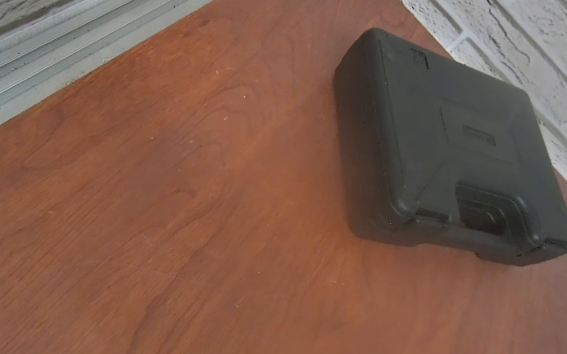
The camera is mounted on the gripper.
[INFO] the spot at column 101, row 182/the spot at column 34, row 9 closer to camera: The spot at column 101, row 182
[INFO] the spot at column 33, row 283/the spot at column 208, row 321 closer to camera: The spot at column 33, row 283
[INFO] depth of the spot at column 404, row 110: 35 cm
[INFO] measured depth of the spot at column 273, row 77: 39 cm
